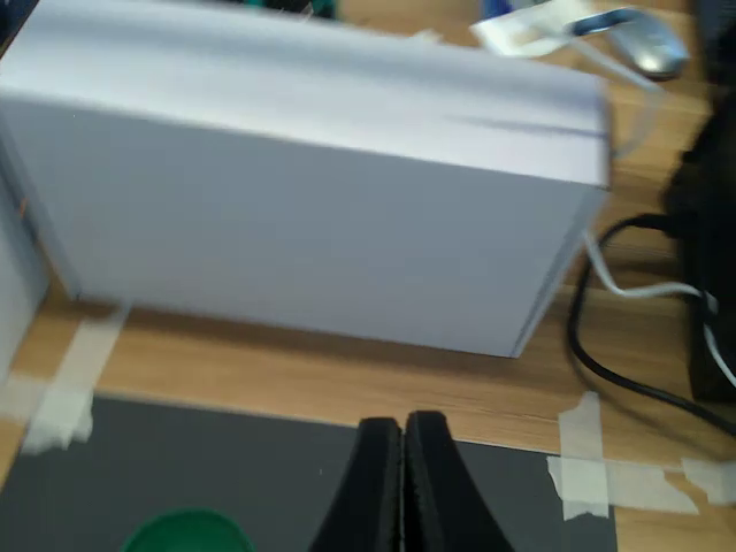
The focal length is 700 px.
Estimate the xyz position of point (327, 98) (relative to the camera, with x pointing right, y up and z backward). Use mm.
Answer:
(-22, 94, -372)

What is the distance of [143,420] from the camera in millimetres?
462

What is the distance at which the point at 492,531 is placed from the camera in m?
0.132

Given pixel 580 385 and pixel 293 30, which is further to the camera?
pixel 580 385

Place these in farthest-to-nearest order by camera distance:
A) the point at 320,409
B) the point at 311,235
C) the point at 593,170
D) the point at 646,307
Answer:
the point at 646,307, the point at 320,409, the point at 311,235, the point at 593,170

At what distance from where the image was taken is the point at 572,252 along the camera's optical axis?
39.8 centimetres

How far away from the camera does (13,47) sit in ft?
1.212

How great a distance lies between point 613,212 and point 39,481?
0.478 meters

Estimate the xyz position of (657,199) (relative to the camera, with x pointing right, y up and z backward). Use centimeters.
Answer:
(24.9, 6.6, -60.9)

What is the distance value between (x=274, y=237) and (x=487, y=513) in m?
0.304

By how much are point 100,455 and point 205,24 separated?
274 mm

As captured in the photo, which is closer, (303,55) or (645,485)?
(303,55)

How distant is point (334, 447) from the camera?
0.463 m

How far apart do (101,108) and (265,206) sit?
0.320ft

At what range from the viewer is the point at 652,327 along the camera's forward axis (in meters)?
0.531

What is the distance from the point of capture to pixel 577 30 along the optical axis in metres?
0.733

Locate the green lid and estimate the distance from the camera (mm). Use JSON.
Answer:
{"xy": [185, 533], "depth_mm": 426}

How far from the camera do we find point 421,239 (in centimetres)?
40.5
